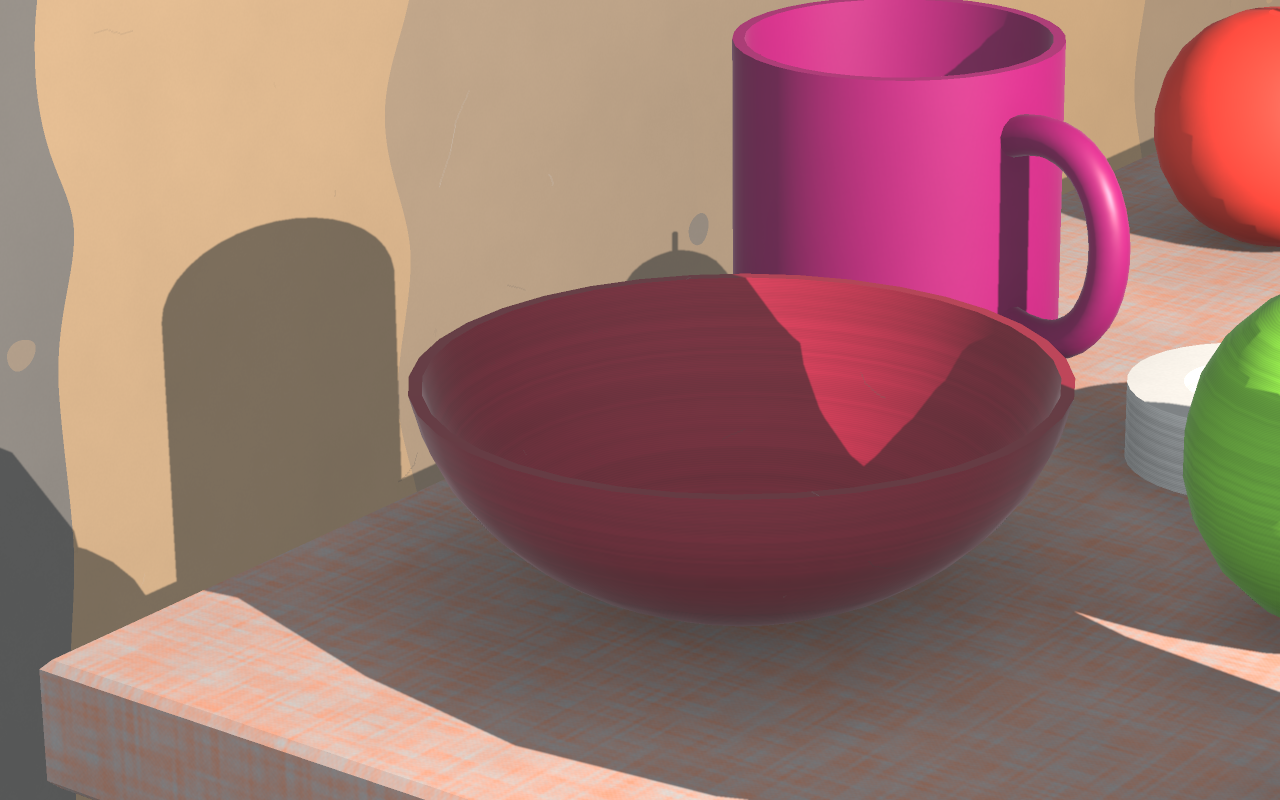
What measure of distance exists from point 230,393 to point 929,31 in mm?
306

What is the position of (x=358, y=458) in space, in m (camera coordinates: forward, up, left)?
(1.241, -0.019, 0.092)

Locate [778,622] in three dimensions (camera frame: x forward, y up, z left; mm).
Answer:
(800, -47, -29)

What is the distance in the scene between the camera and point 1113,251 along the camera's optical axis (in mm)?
892

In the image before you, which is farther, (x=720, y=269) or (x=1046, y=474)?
(x=720, y=269)

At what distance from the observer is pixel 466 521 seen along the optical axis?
87.0cm

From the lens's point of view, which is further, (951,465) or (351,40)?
(351,40)

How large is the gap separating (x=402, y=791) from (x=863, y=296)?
0.201 m

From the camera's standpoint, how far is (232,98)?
115.7 cm

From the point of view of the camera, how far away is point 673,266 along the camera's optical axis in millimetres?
1363

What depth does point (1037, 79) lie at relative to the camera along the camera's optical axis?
35.96 inches

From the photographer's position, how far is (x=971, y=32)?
0.969 m

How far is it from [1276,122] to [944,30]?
0.106 meters

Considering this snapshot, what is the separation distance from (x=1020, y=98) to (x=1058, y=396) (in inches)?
4.66

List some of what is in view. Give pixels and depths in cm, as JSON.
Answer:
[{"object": "bowl", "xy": [741, 426], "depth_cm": 88.5}]

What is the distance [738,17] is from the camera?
4.478 feet

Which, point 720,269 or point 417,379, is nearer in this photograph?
point 417,379

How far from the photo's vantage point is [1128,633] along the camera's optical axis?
80.5 cm
